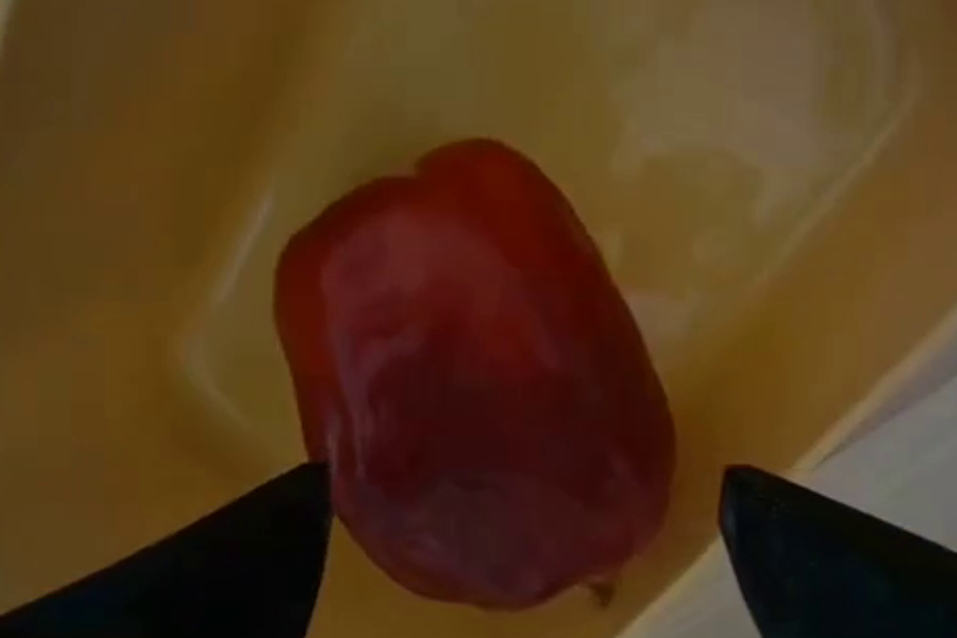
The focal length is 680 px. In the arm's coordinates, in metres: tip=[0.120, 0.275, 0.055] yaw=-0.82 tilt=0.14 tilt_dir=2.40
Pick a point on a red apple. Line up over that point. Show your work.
Red apple: pixel (474, 377)
Where the gripper would land: (541, 501)
Error right in the image ~ -0.010 m
Error up in the image ~ 0.022 m
Image right, in the arm's axes = (cos(yaw), sin(yaw)) = (cos(-0.82), sin(-0.82)) = (0.682, -0.731)
Image up, in the arm's axes = (-sin(yaw), cos(yaw)) = (0.731, 0.682)
Move = error right * image right + error up * image up = -0.010 * (0.682, -0.731) + 0.022 * (0.731, 0.682) = (0.009, 0.022) m
New position = tip + move = (0.120, 0.275) + (0.009, 0.022) = (0.129, 0.297) m
Distance to move = sqrt(0.009**2 + 0.022**2) = 0.024 m
Lined up before moving (within 0.02 m)? 0.024 >= 0.02, so no
